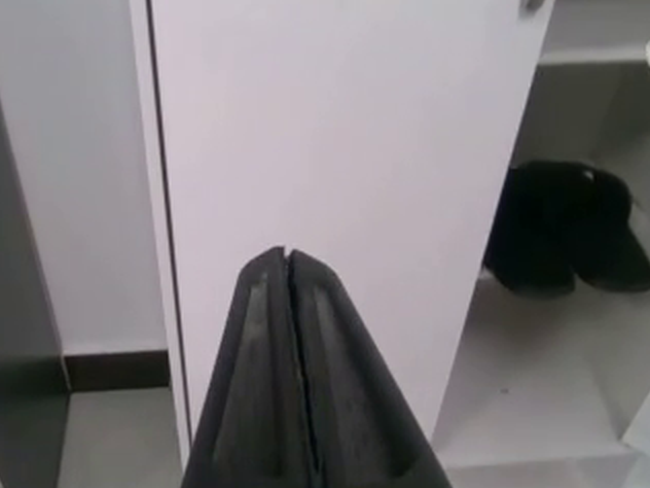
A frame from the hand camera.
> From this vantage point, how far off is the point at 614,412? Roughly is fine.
0.72 m
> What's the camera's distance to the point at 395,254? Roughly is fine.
0.49 m
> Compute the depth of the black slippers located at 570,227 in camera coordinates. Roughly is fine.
0.63 m
